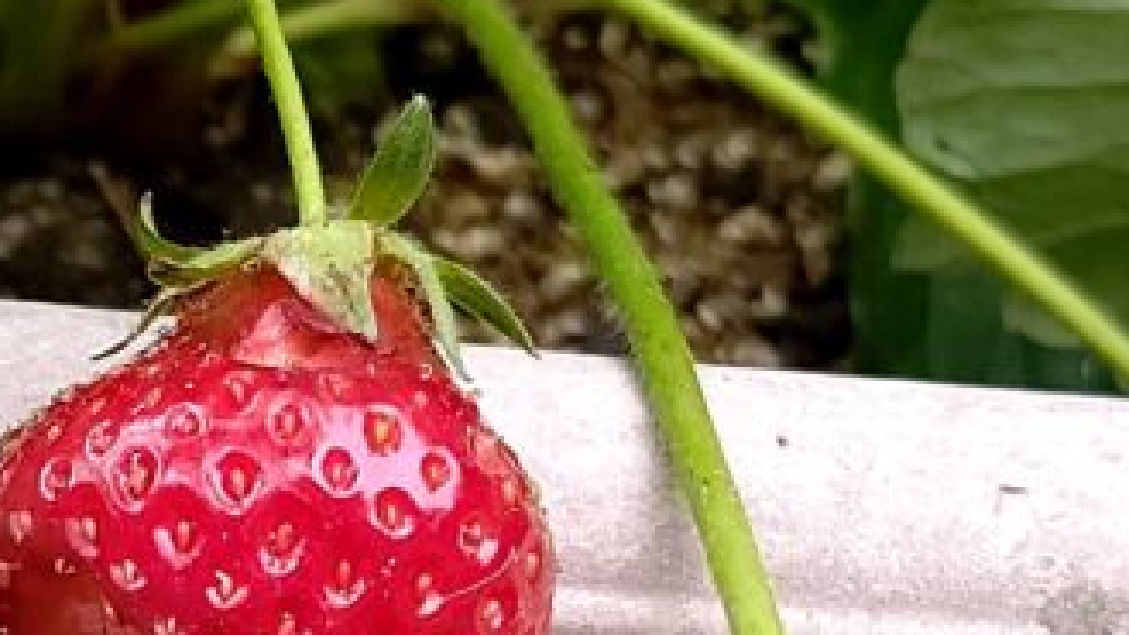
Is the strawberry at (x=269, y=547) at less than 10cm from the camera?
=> No.
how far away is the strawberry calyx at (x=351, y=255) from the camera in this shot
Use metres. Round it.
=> Roughly 0.22m from the viewpoint.
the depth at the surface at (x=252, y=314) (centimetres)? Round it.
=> Close to 22cm.
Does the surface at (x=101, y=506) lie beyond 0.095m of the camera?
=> Yes.
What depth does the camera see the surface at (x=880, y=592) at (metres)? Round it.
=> I'd say 0.25m.
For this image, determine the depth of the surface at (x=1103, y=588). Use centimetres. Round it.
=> Looks like 25cm.
